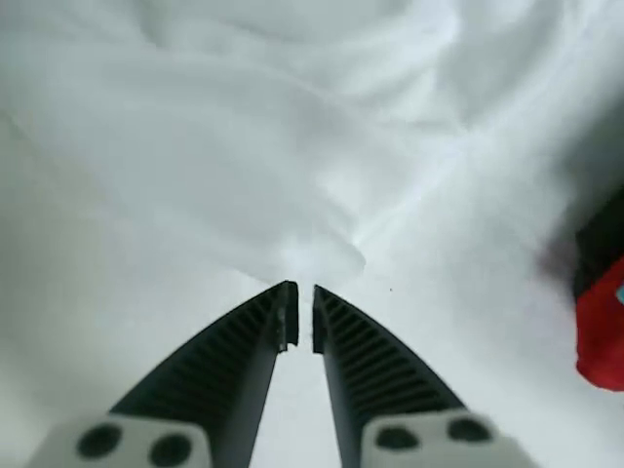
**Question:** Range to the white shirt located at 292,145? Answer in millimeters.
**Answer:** 147mm.

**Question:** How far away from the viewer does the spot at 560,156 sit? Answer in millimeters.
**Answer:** 145mm.

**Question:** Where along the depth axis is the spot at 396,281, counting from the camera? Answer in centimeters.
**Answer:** 17cm.

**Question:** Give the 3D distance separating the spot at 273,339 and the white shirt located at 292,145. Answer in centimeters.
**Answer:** 7cm.

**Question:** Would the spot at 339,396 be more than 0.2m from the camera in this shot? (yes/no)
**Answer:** No.

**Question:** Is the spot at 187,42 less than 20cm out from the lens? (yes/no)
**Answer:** Yes.

